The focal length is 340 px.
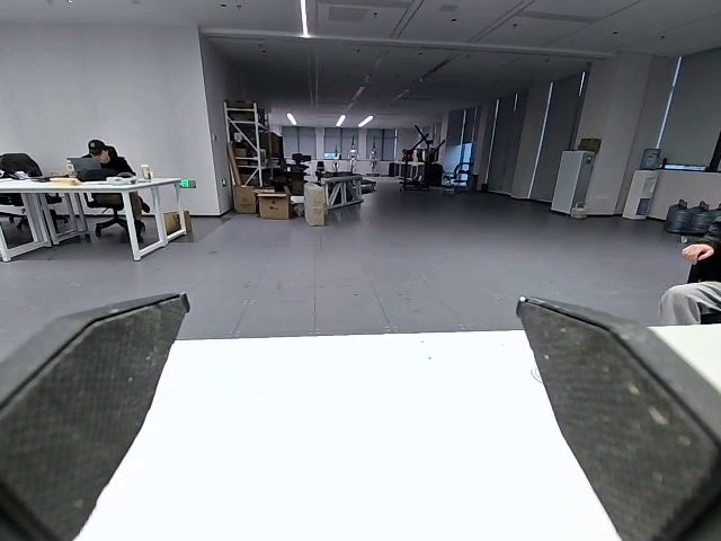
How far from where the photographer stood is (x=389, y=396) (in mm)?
443

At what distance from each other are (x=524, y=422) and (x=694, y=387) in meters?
0.413

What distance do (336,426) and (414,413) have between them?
0.315 feet

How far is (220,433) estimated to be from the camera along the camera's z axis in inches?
14.94

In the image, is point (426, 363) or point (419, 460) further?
point (426, 363)

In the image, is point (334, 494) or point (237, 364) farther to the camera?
point (237, 364)

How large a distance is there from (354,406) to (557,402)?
0.369 meters

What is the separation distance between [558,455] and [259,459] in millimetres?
311

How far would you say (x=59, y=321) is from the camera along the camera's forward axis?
0.211ft

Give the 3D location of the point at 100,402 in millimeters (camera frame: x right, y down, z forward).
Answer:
(-48, 21, 63)

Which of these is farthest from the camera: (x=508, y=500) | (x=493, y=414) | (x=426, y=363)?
(x=426, y=363)

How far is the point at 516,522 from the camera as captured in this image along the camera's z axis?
294mm

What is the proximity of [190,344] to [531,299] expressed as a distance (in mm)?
560

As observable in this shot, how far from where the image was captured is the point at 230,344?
21.59 inches

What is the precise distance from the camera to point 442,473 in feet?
1.107

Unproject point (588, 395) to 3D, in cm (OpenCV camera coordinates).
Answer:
(4.5, 2.1, 6.7)

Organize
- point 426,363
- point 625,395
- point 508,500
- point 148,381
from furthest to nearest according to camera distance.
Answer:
point 426,363 → point 508,500 → point 148,381 → point 625,395

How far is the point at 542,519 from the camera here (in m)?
0.297

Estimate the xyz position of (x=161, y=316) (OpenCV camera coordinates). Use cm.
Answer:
(-5.0, 0.7, 8.6)

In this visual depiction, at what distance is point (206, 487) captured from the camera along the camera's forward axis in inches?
12.58

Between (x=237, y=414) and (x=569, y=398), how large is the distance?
406 mm

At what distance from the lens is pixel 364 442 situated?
37.1 cm

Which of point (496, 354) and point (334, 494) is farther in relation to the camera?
point (496, 354)
